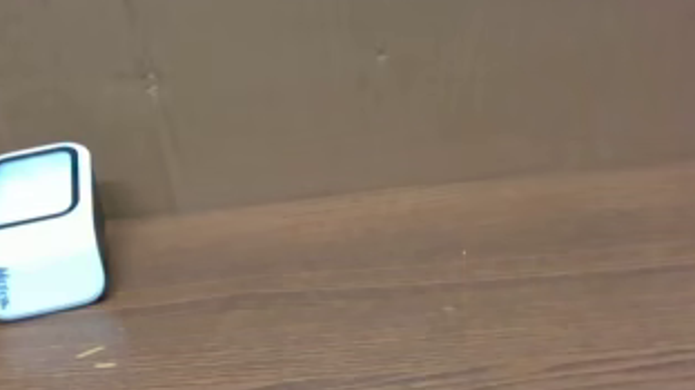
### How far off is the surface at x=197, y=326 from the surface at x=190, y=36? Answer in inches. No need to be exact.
Around 10 in

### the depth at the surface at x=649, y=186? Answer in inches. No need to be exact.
Around 23 in

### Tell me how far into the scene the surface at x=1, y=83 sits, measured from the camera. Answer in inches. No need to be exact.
Around 24 in

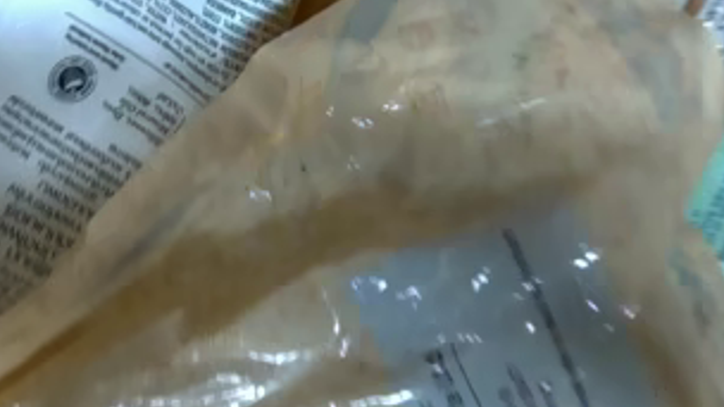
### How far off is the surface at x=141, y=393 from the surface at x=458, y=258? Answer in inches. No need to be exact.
Around 2 in

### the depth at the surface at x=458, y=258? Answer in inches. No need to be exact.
Around 4 in

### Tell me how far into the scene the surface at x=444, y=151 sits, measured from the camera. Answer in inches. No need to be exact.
Around 4 in

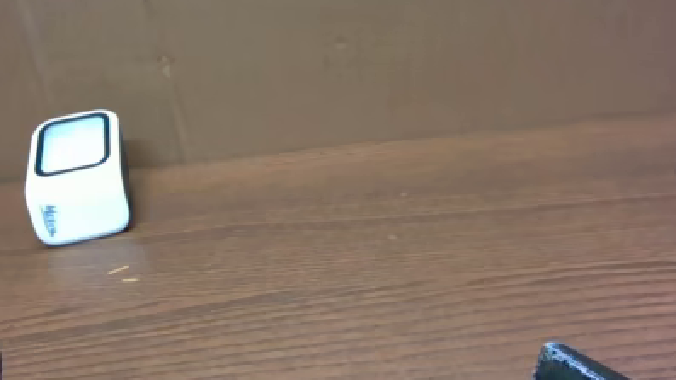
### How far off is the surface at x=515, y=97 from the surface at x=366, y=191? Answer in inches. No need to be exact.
Around 8 in

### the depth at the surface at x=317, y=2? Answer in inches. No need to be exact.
Around 22 in

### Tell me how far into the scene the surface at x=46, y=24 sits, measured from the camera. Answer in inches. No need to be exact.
Around 22 in

